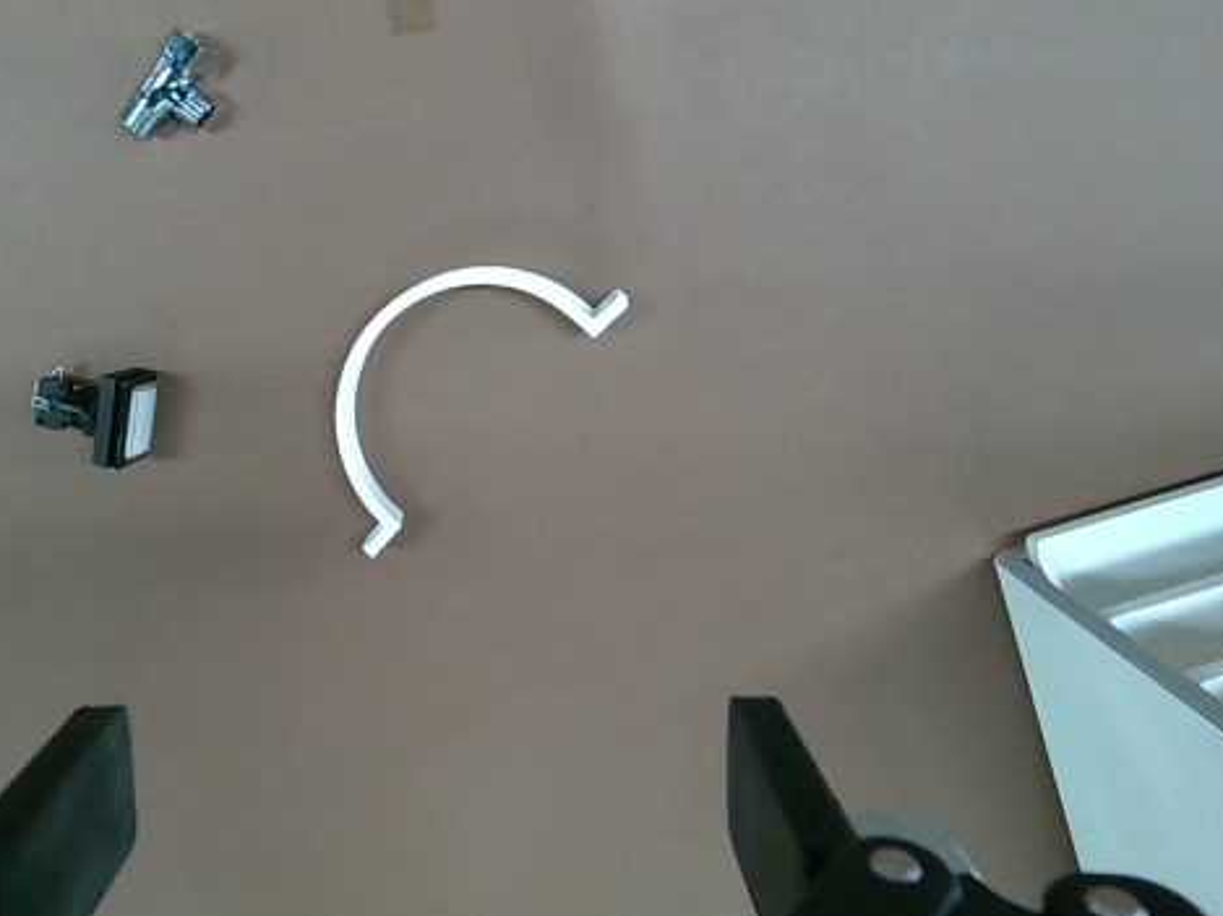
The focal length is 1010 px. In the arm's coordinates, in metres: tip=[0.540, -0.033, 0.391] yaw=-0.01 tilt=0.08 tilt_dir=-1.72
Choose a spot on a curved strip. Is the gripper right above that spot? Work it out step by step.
Curved strip: pixel (509, 277)
Spot straight below the gripper: (487, 334)
Gap right in the picture ≈ 0.012 m
Gap up in the picture ≈ 0.031 m
Picture right, in the arm's axes = (cos(yaw), sin(yaw)) = (cos(-0.01), sin(-0.01)) = (1.000, -0.010)
Picture up, in the arm's axes = (-sin(yaw), cos(yaw)) = (0.010, 1.000)
Move = gap right × picture right + gap up × picture up = 0.012 × (1.000, -0.010) + 0.031 × (0.010, 1.000) = (0.012, 0.031) m
New position = tip + move = (0.540, -0.033) + (0.012, 0.031) = (0.552, -0.002) m
Length of the move = √(0.012² + 0.031²) = 0.033 m
Lined up (within 0.02 m)? 0.033 ≥ 0.02, so no
